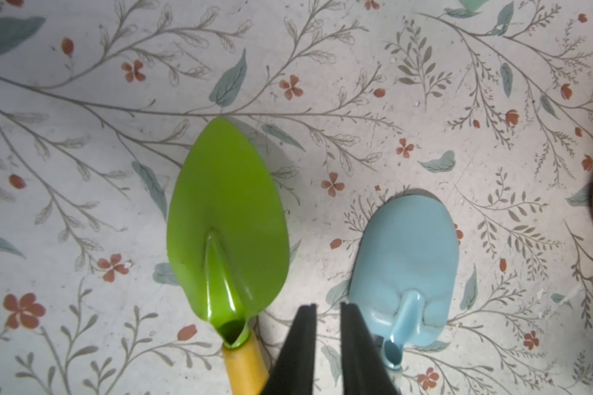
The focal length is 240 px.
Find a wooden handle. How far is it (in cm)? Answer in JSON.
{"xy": [246, 371], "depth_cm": 11.8}
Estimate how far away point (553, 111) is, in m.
0.184
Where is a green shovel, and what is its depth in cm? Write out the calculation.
Pixel: (213, 250)
Opposite edges: (168, 257), (288, 257)
Apparent size = 288 - 168 = 120 px
True size ≈ 6.0 cm
Distance from the camera = focal length · true size / apparent size = 240 · 6.0 / 120 = 12.0 cm
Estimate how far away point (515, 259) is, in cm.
18.1
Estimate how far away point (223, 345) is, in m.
0.120
